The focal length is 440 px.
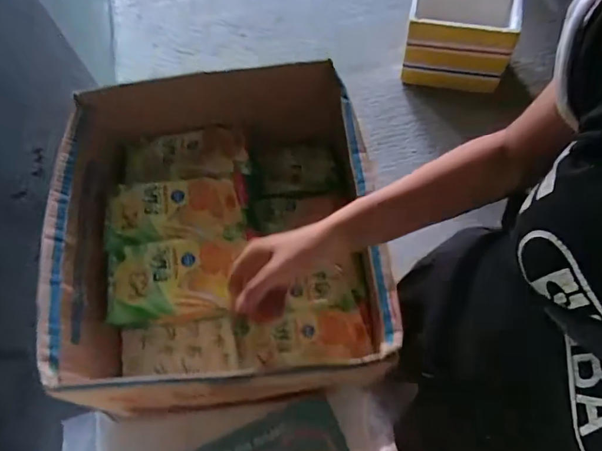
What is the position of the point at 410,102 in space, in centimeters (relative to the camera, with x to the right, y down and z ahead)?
(45.8, -51.7, 181.9)

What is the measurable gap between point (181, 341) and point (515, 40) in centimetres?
156.2

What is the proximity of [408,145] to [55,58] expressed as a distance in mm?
1282

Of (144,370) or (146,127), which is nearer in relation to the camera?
(144,370)

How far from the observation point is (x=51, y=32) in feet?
4.785

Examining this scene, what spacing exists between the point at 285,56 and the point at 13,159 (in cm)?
125.1

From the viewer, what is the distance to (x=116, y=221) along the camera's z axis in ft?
2.170

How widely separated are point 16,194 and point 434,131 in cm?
169.3

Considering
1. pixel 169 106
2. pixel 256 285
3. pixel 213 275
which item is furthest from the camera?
pixel 169 106

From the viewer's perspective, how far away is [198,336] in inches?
25.77

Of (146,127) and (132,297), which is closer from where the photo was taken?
(132,297)

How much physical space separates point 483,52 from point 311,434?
159.0 centimetres

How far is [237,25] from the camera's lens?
2076 millimetres

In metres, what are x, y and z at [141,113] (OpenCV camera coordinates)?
(-0.244, -0.171, 0.691)

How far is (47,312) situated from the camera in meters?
0.531

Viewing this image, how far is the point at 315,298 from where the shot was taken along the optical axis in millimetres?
663

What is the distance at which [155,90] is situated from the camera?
0.668m

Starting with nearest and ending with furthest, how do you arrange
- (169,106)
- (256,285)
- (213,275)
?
(256,285)
(213,275)
(169,106)

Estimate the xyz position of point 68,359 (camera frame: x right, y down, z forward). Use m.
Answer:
(-0.276, 0.160, 0.536)

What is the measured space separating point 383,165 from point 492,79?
24.26 inches

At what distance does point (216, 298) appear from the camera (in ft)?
1.972

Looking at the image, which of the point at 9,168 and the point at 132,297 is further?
the point at 9,168

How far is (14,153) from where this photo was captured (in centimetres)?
173.8
